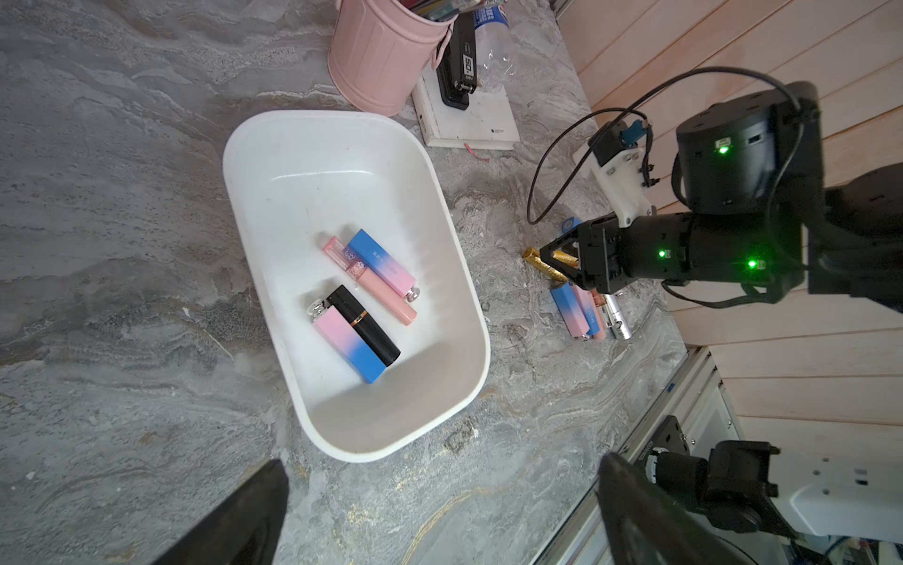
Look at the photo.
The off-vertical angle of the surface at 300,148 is 10°.
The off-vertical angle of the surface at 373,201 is 87°.
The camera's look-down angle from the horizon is 55°.
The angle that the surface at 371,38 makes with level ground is 88°.
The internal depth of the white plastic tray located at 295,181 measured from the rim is 0.063 m.
